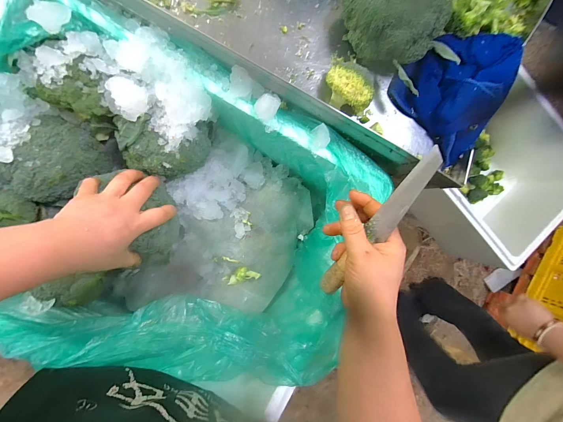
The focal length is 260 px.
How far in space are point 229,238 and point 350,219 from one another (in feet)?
0.870

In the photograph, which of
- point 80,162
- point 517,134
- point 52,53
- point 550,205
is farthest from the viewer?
point 517,134

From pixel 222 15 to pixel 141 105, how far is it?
15.6 cm

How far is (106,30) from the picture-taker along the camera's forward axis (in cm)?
32.2

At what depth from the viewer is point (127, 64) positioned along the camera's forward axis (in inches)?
12.85

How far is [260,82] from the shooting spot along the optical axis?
0.341 m

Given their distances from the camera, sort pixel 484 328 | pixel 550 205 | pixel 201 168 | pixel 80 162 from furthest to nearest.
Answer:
pixel 484 328 → pixel 550 205 → pixel 201 168 → pixel 80 162

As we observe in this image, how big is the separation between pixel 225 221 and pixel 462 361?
161.0 cm

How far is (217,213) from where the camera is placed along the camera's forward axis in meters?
0.479

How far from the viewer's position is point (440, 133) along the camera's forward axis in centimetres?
37.0

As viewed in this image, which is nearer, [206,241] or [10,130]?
[10,130]

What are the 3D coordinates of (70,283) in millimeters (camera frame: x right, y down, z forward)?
(-281, 97, 349)

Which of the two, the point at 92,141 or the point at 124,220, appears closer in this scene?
the point at 124,220

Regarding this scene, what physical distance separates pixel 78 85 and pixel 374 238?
1.331 ft

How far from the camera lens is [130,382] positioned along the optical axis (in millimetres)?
249

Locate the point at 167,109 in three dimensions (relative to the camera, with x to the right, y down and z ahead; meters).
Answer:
(-0.151, -0.135, 0.347)

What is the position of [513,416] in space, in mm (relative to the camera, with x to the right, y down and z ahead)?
(563, 500, 636)

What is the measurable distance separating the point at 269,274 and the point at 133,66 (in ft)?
1.218

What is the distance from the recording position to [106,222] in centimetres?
29.8

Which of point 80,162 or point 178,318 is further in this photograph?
point 80,162

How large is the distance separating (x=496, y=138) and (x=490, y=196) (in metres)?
0.470

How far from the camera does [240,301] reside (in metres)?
0.460

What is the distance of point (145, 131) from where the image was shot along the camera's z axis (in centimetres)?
36.2
